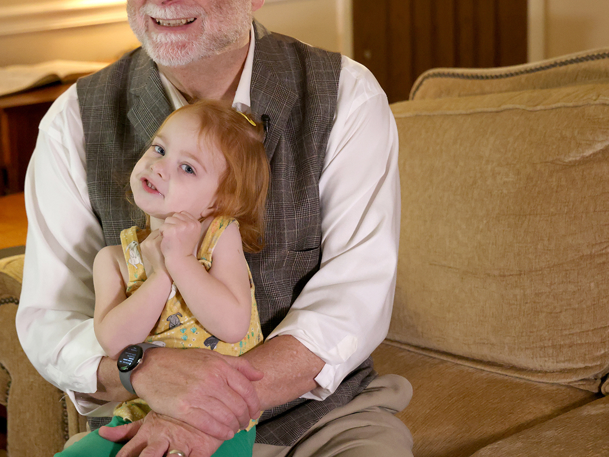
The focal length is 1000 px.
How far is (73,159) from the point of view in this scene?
1496mm

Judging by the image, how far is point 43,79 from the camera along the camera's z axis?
258 centimetres

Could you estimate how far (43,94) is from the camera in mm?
2525

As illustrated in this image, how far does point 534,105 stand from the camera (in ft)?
5.62

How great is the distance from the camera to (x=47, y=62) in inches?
117

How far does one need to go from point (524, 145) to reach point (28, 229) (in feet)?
2.63

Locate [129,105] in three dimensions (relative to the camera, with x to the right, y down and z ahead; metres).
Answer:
(-0.26, -0.18, 1.52)

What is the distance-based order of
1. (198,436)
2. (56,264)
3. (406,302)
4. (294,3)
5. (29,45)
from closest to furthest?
(198,436)
(56,264)
(406,302)
(29,45)
(294,3)

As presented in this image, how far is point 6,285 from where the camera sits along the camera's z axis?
5.57 ft

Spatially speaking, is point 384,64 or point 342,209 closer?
point 342,209

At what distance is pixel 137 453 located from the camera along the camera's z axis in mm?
1257

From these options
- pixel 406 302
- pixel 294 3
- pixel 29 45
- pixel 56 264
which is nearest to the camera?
pixel 56 264

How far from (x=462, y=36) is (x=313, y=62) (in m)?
2.71

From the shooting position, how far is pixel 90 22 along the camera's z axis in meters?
3.07

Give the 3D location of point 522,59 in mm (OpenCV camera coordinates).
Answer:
(946, -735, 4264)

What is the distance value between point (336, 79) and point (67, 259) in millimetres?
477

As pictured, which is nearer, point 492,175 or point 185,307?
point 185,307

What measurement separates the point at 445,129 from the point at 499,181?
161 mm

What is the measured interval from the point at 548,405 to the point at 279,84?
0.67 metres

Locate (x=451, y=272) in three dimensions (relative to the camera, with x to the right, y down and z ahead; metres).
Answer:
(0.25, 0.08, 1.71)

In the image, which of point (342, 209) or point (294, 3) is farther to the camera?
point (294, 3)

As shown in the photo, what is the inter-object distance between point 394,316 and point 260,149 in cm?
57

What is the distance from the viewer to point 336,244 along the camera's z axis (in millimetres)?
1441
